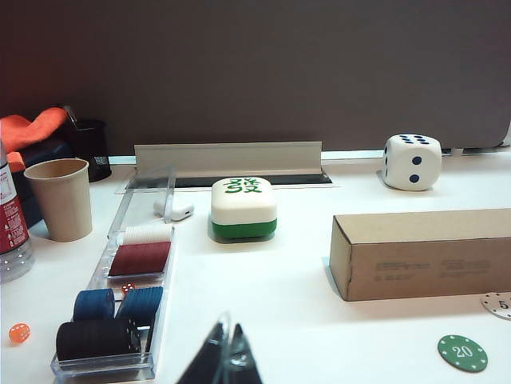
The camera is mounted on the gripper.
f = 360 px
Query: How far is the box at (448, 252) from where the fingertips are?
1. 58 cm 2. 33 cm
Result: 2
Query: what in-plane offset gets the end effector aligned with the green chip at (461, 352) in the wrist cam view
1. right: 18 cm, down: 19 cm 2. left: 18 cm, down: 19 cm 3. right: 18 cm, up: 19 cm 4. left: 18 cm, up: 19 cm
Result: 1
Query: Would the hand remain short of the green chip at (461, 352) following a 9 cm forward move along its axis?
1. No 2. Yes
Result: 2
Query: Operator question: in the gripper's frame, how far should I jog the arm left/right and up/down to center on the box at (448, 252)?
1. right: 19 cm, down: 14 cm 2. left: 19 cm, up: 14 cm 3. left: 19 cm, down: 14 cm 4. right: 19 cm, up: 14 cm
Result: 1
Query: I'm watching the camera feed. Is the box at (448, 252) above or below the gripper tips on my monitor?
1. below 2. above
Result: 2
